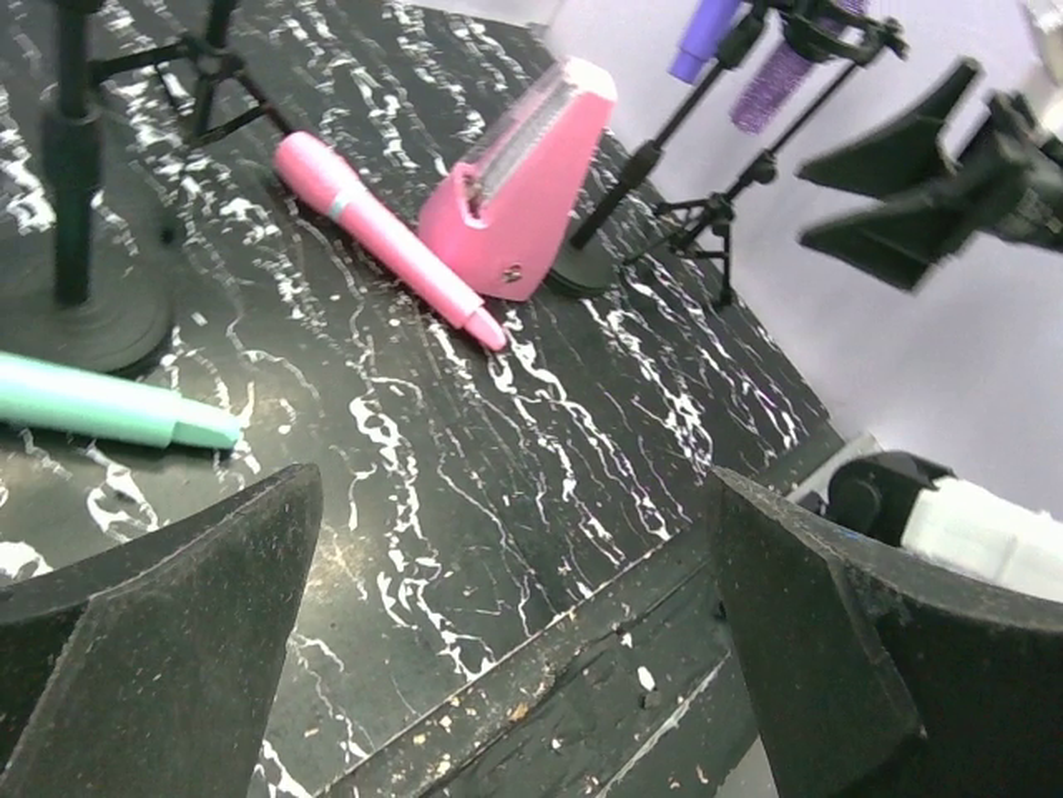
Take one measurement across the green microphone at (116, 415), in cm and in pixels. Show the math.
Physical size ≈ 3.3 cm
Edges: (112, 439), (124, 379)
Size in pixels = √((124 - 112)² + (439 - 379)²) = 61 px
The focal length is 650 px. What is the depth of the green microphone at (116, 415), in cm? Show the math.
Distance = focal length × physical size / size in pixels = 650 × 3.3 / 61 = 35.2 cm
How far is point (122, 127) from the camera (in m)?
0.481
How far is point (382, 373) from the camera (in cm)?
48.3
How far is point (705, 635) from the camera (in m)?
0.511
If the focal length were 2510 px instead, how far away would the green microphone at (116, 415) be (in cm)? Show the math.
Distance = focal length × physical size / size in pixels = 2510 × 3.3 / 61 = 135.8 cm
